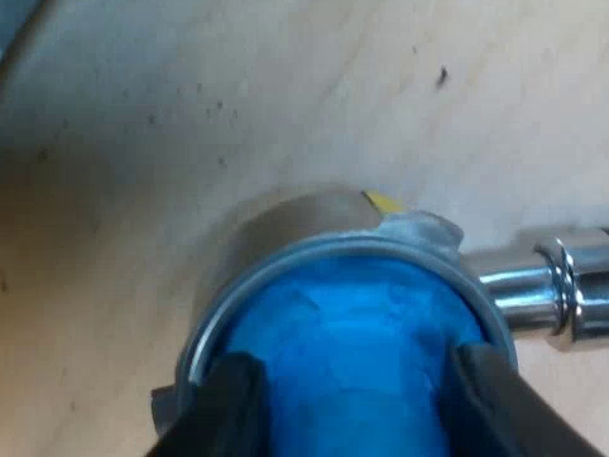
The camera sees the spot at pixel column 66, row 359 at a depth of 167 millimetres.
Ranking the spot at pixel column 307, row 197 and the blue tamper at column 350, row 338 by depth, the farther comes out as the spot at pixel column 307, row 197.
From the camera's viewpoint, the farther of the metal holder at column 293, row 222 and the spot at pixel column 379, row 285 is the metal holder at column 293, row 222.
In this image, the depth of the spot at pixel column 52, row 227 is roughly 166 millimetres.
The camera sees the spot at pixel column 260, row 49 at a depth of 170 millimetres.
Along the camera's viewing axis, the spot at pixel column 82, row 244 is 167 millimetres out.
The spot at pixel column 140, row 331 has a depth from the camera of 169 millimetres.
